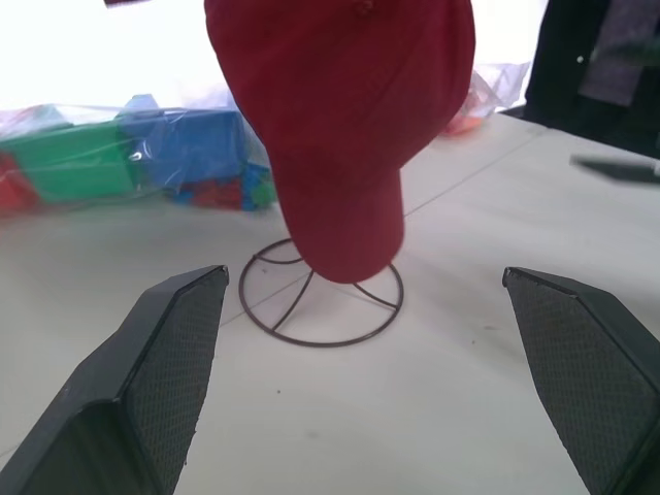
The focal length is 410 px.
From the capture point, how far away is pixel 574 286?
0.08 metres

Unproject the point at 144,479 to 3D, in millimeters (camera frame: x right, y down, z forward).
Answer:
(-29, 35, 62)

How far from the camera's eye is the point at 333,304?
0.37 meters

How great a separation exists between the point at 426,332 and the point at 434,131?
0.19 m

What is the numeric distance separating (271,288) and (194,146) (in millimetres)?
176

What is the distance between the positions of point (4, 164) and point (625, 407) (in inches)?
20.84

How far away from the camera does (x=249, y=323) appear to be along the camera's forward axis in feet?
1.14

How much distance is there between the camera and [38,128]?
410mm

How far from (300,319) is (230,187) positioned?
201mm

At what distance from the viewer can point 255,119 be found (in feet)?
0.73

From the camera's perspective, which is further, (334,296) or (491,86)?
(491,86)

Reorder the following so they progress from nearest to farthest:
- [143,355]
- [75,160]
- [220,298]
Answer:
1. [143,355]
2. [220,298]
3. [75,160]

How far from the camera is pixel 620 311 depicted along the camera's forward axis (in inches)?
2.74

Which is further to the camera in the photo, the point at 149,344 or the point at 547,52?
the point at 547,52

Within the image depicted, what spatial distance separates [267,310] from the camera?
1.179 ft

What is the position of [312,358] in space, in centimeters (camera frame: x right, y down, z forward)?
(-1.4, 8.5, 32.1)

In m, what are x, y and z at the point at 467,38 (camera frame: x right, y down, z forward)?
(0.062, -0.097, 0.184)

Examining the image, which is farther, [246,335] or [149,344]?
[246,335]

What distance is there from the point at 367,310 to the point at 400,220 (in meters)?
0.11

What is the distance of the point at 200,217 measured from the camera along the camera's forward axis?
475 millimetres

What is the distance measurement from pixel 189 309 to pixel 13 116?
1.709 ft

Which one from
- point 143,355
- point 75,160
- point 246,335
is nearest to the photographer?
point 143,355

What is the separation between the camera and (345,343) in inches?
13.13
